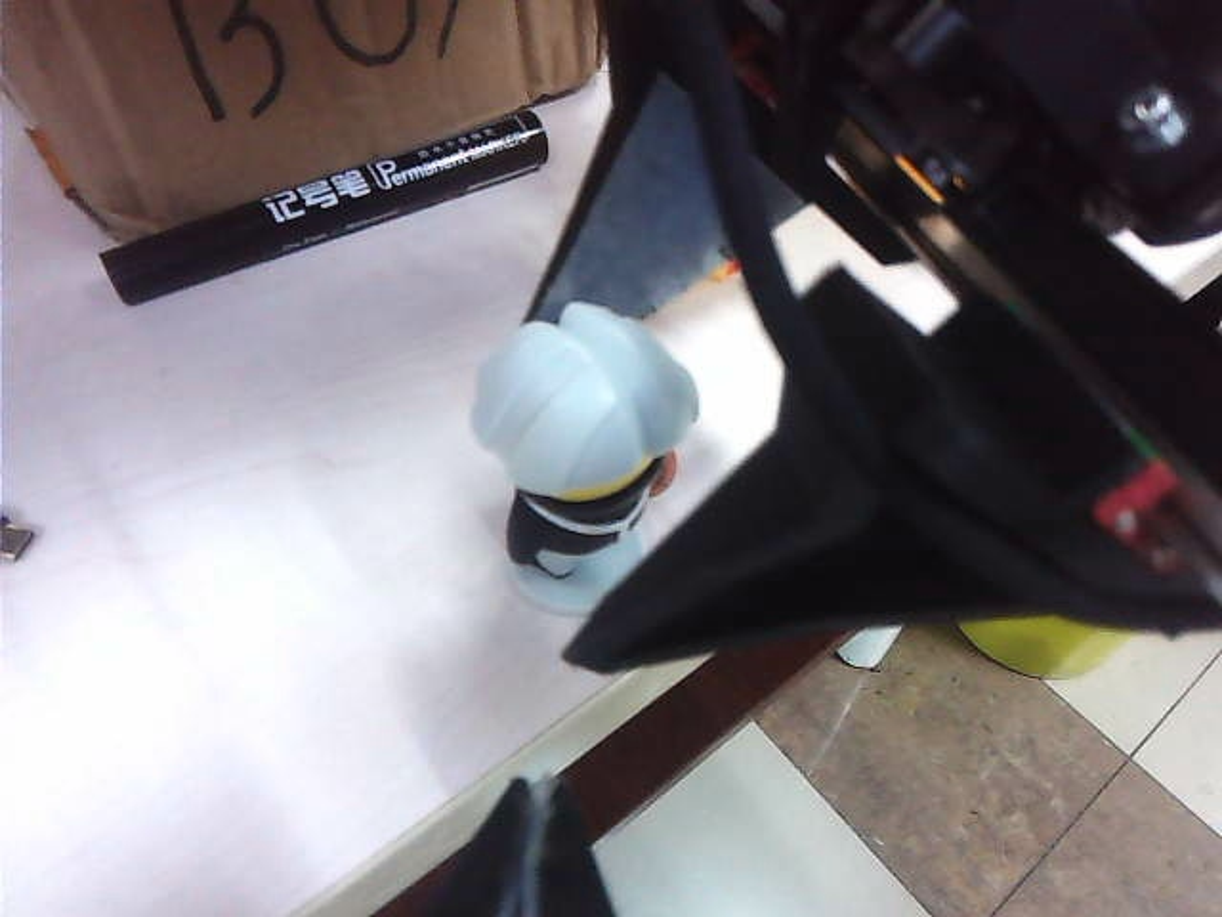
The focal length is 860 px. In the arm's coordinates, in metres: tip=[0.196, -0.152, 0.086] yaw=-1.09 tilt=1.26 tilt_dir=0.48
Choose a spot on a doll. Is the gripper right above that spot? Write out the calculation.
Doll: pixel (583, 411)
Going straight down, the gripper lands: below the image
Error right in the image: about 0.001 m
Error up in the image: about 0.067 m
Image right, in the arm's axes = (cos(yaw), sin(yaw)) = (cos(-1.09), sin(-1.09)) = (0.462, -0.887)
Image up, in the arm's axes = (-sin(yaw), cos(yaw)) = (0.887, 0.462)
Move = error right * image right + error up * image up = 0.001 * (0.462, -0.887) + 0.067 * (0.887, 0.462) = (0.060, 0.030) m
Goal = tip + move = (0.196, -0.152) + (0.060, 0.030) = (0.256, -0.122) m
Distance to move = sqrt(0.060^2 + 0.030^2) = 0.067 m
Lined up (within 0.02 m)? 0.067 >= 0.02, so no
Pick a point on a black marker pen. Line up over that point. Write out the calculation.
Black marker pen: pixel (323, 201)
Going straight down, the gripper lands: below the image
Error right in the image: about -0.082 m
Error up in the image: about 0.193 m
Image right, in the arm's axes = (cos(yaw), sin(yaw)) = (cos(-1.09), sin(-1.09)) = (0.462, -0.887)
Image up, in the arm's axes = (-sin(yaw), cos(yaw)) = (0.887, 0.462)
Move = error right * image right + error up * image up = -0.082 * (0.462, -0.887) + 0.193 * (0.887, 0.462) = (0.133, 0.162) m
Goal = tip + move = (0.196, -0.152) + (0.133, 0.162) = (0.329, 0.010) m
Distance to move = sqrt(0.133^2 + 0.162^2) = 0.210 m
Already lined up (within 0.02 m)? 0.210 >= 0.02, so no
